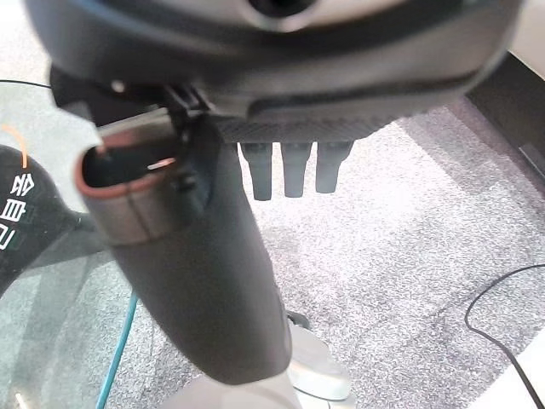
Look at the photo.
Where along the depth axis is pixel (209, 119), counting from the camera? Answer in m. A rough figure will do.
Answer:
around 0.06m
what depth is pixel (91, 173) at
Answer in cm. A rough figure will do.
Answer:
around 6cm
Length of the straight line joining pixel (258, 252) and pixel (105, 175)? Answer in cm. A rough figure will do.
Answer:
around 5cm
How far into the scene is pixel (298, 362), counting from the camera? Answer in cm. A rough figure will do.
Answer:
around 20cm
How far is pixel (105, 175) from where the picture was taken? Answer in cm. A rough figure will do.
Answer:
around 6cm
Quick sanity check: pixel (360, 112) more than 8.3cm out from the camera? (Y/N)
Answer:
N
